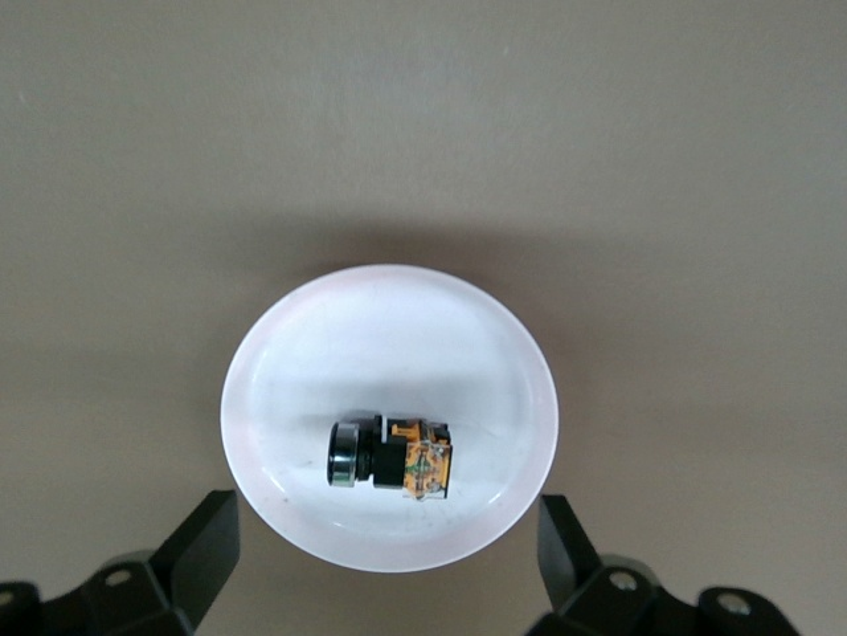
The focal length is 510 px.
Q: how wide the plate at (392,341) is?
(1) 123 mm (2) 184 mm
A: 2
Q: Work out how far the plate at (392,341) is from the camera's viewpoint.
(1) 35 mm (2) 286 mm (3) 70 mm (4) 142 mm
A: 2
